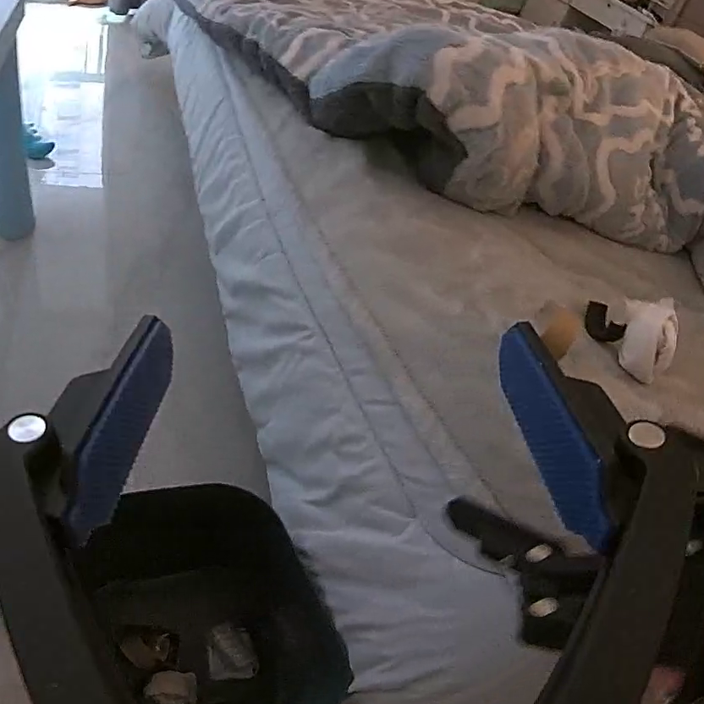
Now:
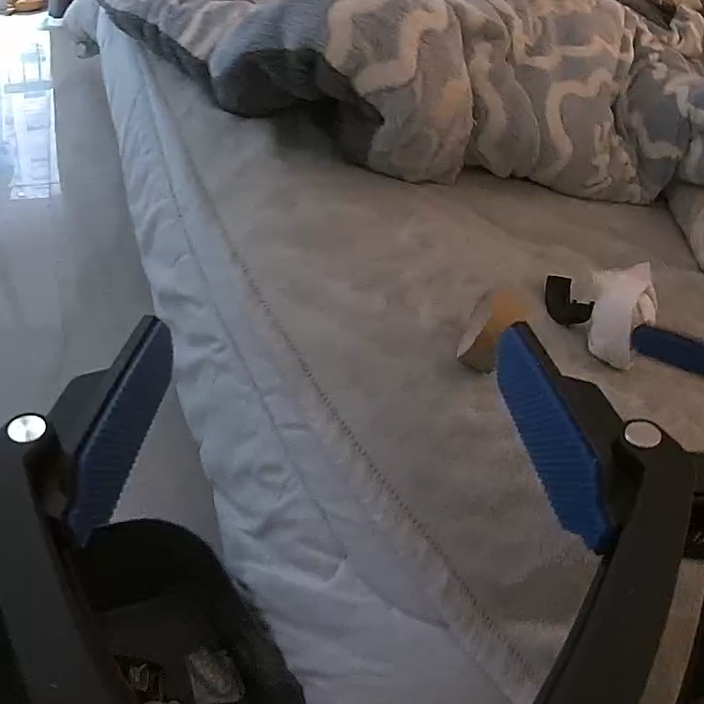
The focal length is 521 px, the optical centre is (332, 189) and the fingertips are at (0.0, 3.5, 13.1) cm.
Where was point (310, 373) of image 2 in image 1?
[402, 358]
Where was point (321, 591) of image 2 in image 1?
[391, 545]
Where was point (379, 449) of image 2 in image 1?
[457, 423]
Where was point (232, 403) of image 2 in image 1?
[315, 384]
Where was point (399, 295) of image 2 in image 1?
[472, 303]
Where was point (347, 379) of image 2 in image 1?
[432, 365]
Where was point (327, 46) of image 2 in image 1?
[431, 86]
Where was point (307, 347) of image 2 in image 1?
[399, 336]
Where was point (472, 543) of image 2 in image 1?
[529, 504]
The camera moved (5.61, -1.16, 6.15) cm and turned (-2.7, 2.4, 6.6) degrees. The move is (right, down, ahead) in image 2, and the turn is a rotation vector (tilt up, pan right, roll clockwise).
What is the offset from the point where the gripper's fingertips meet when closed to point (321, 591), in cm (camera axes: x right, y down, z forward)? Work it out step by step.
Match in image 1: (391, 545)
Lens distortion: too large to triangulate
Estimated depth ≈ 22.6 cm
Right of the camera ≈ -0.6 cm
Down from the camera ≈ 22.3 cm
Offset = (right, down, depth) - fingertips = (-0.6, 22.3, 22.6) - (0.0, 3.5, 13.1) = (-0.6, 18.8, 9.5) cm
Between the fingers? no
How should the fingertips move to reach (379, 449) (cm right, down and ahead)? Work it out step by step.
Match in image 1: (457, 423)
Lens distortion: too large to triangulate
Estimated depth ≈ 24.1 cm
Right of the camera ≈ 2.4 cm
Down from the camera ≈ 13.3 cm
Offset = (right, down, depth) - fingertips = (2.4, 13.3, 24.1) - (0.0, 3.5, 13.1) = (2.4, 9.8, 11.0) cm
Between the fingers? no
